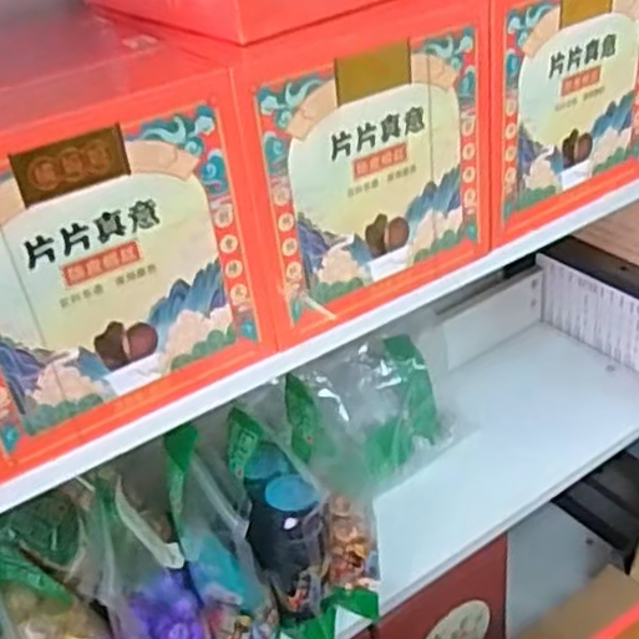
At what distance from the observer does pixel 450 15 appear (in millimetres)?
580

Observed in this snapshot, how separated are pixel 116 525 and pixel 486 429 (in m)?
0.524

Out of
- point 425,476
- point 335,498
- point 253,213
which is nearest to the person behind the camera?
point 253,213

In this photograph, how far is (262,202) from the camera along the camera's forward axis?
55.6cm

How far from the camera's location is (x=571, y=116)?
69.8 cm

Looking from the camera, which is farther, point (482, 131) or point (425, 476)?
point (425, 476)

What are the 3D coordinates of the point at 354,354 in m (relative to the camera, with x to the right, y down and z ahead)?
(0.038, 0.038, 0.913)

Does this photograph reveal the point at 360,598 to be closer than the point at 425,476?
Yes

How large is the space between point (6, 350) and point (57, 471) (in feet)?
0.320

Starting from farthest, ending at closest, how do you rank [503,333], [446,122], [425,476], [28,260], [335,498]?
[503,333] → [425,476] → [335,498] → [446,122] → [28,260]

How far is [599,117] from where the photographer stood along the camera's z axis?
28.32 inches

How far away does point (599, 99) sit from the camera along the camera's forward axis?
2.321 ft

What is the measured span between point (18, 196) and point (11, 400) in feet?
0.406

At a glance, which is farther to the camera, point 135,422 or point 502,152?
point 502,152

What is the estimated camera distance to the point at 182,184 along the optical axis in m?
0.520

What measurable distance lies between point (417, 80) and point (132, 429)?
307 mm

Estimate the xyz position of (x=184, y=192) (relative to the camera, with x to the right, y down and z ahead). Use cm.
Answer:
(-8.1, -7.7, 52.4)

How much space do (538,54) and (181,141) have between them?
0.982 feet

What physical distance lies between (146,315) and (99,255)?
5.4cm

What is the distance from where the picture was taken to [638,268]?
3.201 feet

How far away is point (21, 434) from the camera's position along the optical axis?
52.5 cm

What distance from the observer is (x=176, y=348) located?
56.6cm

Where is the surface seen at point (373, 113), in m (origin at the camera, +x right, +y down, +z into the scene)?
(0.037, -0.139, 0.576)
